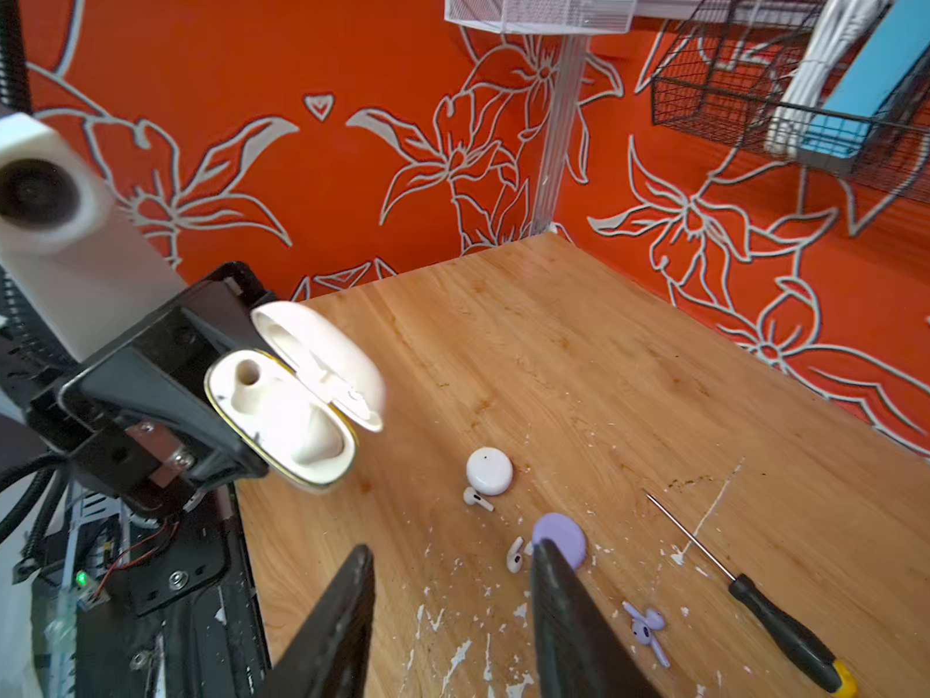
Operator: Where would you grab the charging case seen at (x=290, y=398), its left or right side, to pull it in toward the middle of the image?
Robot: right
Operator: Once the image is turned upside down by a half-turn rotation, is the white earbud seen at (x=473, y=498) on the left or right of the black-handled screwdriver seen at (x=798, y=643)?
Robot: right
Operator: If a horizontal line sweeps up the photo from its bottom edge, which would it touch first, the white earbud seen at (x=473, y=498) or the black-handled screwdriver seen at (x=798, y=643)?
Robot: the black-handled screwdriver
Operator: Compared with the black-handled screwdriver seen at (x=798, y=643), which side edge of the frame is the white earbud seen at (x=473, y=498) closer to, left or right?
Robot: left
